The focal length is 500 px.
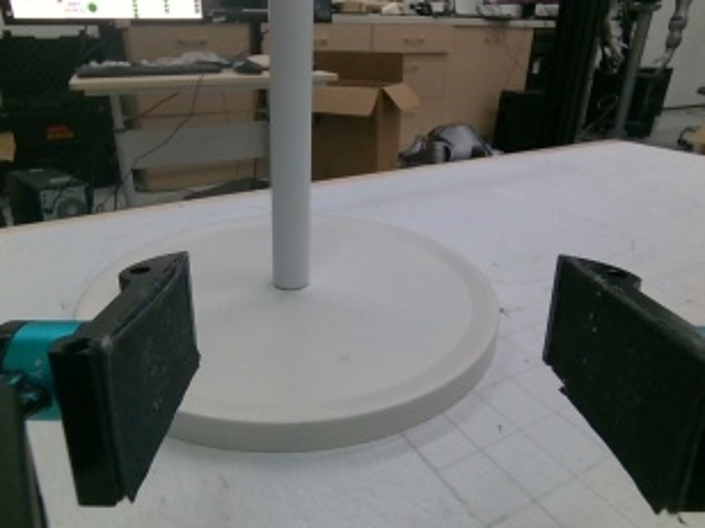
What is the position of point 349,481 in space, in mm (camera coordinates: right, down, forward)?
(-1, 72, 164)

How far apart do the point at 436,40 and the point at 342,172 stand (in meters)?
1.189

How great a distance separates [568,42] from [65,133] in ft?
7.434

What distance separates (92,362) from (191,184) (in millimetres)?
2571

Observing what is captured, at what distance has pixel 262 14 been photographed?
5.851 ft

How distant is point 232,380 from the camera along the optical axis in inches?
7.54

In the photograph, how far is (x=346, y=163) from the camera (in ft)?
8.110

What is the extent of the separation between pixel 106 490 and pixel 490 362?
0.609 feet

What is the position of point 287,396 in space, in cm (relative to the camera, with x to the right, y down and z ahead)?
(-2.4, 4.9, 18.4)

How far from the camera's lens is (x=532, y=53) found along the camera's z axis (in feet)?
11.598

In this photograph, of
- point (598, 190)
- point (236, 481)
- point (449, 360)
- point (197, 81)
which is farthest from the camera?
point (197, 81)

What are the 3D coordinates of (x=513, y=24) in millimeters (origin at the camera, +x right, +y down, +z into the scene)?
(1071, -1606, 3357)

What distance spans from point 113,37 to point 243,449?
1905 mm

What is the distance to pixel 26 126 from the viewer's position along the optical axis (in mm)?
2312

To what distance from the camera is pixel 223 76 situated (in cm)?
150.9

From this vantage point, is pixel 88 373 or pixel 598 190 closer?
pixel 88 373

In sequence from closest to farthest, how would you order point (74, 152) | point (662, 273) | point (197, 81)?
point (662, 273), point (197, 81), point (74, 152)

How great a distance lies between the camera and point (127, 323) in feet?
0.232

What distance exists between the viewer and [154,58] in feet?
5.731

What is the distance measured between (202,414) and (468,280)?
0.159m

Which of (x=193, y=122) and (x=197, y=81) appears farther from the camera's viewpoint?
(x=193, y=122)

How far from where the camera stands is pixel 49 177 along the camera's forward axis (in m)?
1.531

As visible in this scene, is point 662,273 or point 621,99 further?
point 621,99
